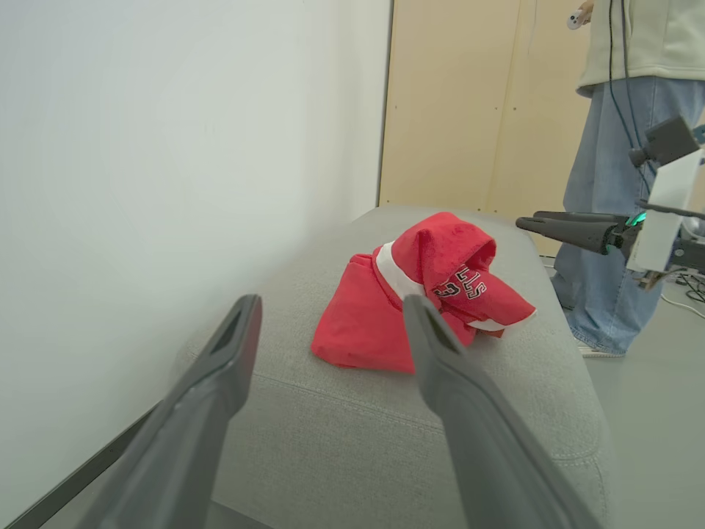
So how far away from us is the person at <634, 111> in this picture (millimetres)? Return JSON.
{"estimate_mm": 893}
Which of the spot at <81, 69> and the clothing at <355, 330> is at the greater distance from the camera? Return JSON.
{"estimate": "spot at <81, 69>"}
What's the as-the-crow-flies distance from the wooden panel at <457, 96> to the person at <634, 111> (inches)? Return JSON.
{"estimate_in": 43.0}
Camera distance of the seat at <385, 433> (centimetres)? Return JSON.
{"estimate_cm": 38.8}
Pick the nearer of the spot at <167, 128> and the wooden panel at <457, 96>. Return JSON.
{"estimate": "spot at <167, 128>"}
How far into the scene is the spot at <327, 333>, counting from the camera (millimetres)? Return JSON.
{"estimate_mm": 444}
